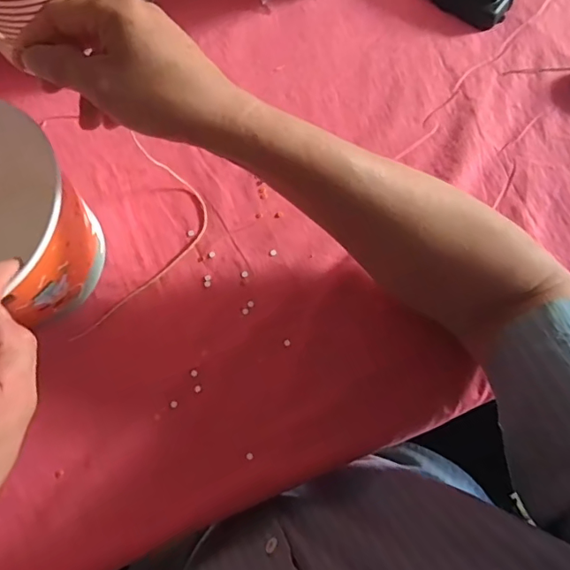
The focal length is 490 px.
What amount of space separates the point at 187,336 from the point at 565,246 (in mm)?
346

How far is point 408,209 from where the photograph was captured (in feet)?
1.071

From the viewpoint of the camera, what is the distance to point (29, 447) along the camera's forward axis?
0.401 m

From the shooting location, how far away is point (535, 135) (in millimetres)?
467

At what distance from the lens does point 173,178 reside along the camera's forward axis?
0.459 m

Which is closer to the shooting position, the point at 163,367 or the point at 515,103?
the point at 163,367

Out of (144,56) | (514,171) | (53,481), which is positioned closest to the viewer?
(144,56)

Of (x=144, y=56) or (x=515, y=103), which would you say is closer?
(x=144, y=56)

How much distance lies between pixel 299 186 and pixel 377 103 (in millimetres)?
205

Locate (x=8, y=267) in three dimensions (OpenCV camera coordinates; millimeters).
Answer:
(-169, -12, 297)

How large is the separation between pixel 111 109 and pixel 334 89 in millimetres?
262

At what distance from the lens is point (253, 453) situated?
41.1 cm

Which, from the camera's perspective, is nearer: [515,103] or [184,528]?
[184,528]

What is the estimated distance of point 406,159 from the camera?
0.464 metres

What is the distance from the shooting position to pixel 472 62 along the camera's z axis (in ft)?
1.591

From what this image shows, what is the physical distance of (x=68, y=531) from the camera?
398 mm

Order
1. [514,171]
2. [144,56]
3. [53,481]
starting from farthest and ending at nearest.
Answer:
[514,171] > [53,481] > [144,56]

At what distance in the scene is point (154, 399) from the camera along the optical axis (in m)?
0.415

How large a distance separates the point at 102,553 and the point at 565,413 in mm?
346

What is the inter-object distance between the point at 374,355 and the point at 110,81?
0.951ft

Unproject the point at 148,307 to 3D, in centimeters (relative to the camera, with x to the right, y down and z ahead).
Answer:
(-11.9, 1.8, 43.1)

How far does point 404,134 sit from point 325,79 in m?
0.097

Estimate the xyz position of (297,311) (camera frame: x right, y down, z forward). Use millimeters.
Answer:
(10, 21, 430)
